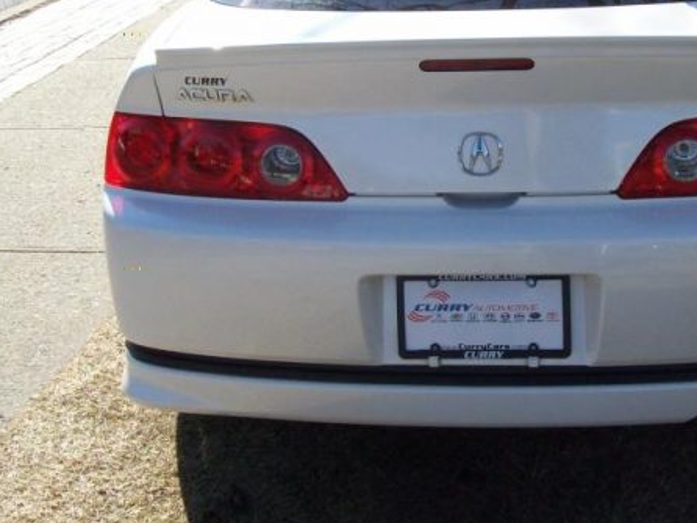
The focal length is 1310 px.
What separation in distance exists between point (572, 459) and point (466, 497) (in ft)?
1.16

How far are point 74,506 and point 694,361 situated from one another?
1.63 metres

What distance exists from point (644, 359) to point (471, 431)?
0.92m

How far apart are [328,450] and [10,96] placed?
15.9 feet

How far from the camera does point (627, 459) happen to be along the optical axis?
11.8ft

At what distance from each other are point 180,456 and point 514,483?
3.04 ft

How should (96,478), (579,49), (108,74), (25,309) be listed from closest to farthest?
(579,49) < (96,478) < (25,309) < (108,74)

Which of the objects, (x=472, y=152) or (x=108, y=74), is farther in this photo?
(x=108, y=74)

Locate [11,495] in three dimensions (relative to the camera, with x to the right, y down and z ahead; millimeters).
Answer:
(-877, 610, 3543)

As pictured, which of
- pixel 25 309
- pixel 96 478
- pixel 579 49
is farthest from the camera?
pixel 25 309

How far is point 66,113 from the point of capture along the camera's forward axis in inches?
291

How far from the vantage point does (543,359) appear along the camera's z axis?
2.91 meters

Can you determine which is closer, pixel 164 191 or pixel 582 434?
pixel 164 191

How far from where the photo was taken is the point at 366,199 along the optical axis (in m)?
2.94

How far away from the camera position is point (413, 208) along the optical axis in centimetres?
291

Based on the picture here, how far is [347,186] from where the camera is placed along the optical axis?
295cm

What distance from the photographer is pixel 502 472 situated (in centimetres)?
357

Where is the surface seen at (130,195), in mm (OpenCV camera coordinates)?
(-517, -157, 3163)

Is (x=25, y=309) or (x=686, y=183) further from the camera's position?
(x=25, y=309)

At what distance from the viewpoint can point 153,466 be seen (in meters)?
3.66

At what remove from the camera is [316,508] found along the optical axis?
344 cm

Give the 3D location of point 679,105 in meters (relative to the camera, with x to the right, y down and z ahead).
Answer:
(0.73, -0.34, 2.86)

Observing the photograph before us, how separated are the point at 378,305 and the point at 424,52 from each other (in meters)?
0.57
